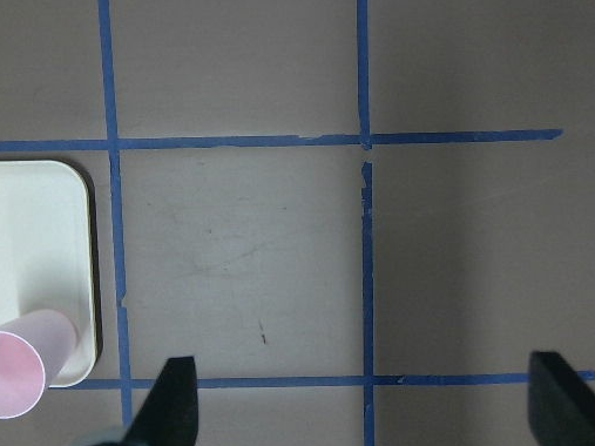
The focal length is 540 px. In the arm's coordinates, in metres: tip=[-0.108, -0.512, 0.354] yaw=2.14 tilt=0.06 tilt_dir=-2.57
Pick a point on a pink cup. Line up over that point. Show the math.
Pink cup: at (5, 367)
Going straight down, the gripper lands at: (334, 208)
Gap right in the picture ≈ -0.288 m
Gap up in the picture ≈ -0.126 m
Picture right, in the arm's axes = (cos(yaw), sin(yaw)) = (cos(2.14), sin(2.14)) = (-0.539, 0.842)
Picture up, in the arm's axes = (-sin(yaw), cos(yaw)) = (-0.842, -0.539)
Move = gap right · picture right + gap up · picture up = -0.288 · (-0.539, 0.842) + (-0.126) · (-0.842, -0.539) = (0.261, -0.175) m
Target = tip + move = (-0.108, -0.512) + (0.261, -0.175) = (0.153, -0.687) m
Distance to move = √(0.261² + (-0.175)²) = 0.314 m
Lined up before moving (within 0.02 m)? 0.314 ≥ 0.02, so no
